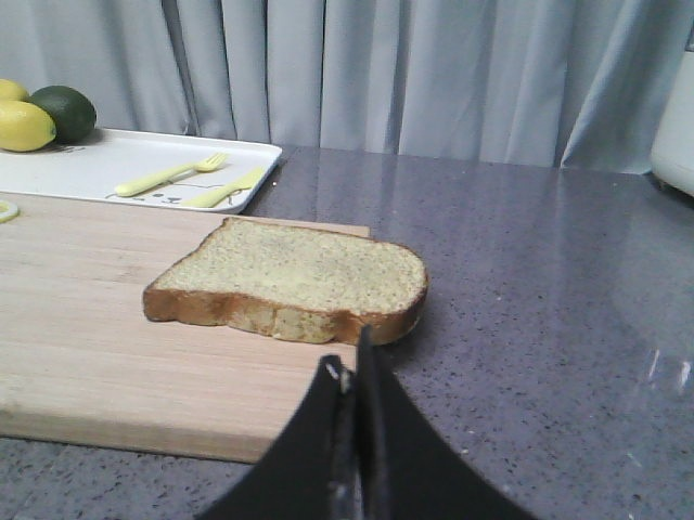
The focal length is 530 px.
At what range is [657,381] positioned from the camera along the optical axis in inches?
11.36

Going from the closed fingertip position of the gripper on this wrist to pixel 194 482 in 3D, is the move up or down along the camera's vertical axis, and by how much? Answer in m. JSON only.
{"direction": "down", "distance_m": 0.058}

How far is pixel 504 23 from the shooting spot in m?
0.65

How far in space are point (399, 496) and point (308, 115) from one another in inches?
28.68

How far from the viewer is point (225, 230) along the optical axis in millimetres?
352

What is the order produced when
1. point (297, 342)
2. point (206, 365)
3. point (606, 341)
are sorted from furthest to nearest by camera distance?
point (606, 341) > point (297, 342) > point (206, 365)

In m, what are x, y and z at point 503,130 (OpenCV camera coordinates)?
(0.215, -0.157, 0.719)

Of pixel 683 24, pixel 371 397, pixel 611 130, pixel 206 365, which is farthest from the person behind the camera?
pixel 611 130

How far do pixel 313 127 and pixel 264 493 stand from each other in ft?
2.39

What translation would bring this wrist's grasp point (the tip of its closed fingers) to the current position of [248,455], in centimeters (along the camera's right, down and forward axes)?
(-4.1, 5.1, 9.7)

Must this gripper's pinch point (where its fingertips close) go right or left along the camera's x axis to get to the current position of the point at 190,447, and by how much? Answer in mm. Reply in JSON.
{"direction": "left", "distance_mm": 64}

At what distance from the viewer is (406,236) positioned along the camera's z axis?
0.46 meters

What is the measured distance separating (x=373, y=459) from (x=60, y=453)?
0.19 meters

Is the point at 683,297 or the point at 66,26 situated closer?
the point at 683,297

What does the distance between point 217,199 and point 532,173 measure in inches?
16.72

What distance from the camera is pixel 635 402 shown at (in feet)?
0.89

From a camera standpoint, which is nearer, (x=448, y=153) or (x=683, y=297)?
(x=683, y=297)

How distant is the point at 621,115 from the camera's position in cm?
70.5

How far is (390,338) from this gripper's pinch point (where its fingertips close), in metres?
0.16

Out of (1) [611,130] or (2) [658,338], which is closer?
(2) [658,338]

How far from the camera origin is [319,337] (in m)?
0.27

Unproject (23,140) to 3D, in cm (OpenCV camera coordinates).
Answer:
(-35.2, -11.8, 59.2)

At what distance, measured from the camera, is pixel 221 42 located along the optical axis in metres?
0.72

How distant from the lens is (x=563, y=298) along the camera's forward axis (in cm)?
37.3

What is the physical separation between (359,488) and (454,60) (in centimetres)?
66.3

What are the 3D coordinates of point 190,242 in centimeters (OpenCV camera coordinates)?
(-10.8, -0.4, 37.7)

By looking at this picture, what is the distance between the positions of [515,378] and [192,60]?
0.62 meters
